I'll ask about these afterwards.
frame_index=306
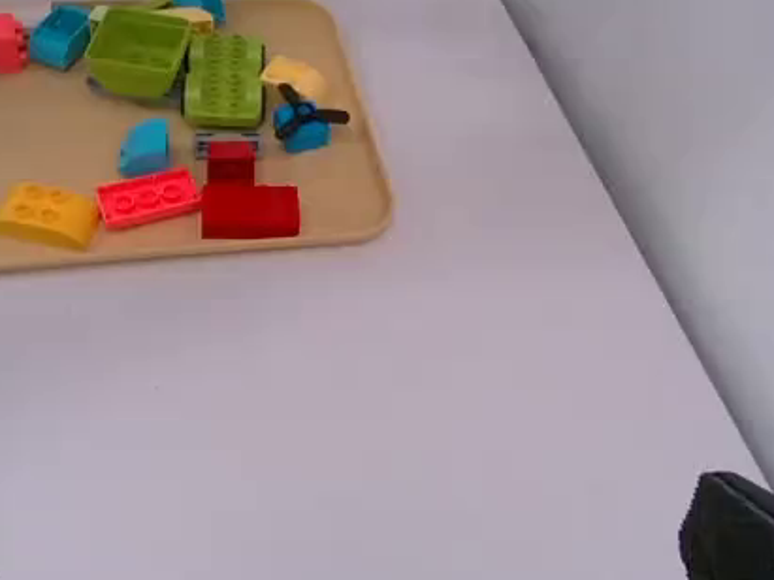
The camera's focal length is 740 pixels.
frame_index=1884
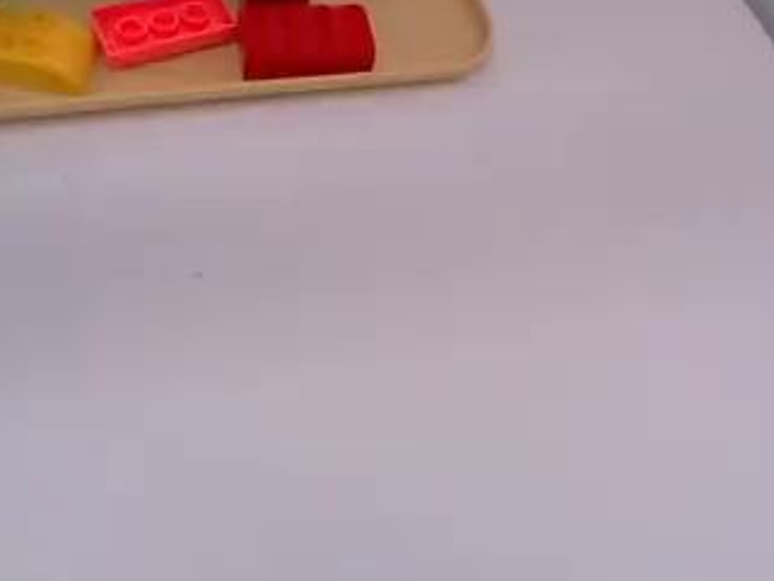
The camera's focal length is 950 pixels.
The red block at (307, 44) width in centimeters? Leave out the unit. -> 3.4
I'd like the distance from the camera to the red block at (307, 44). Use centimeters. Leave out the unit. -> 45.4
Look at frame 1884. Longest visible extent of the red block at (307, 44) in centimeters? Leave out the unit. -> 6.3
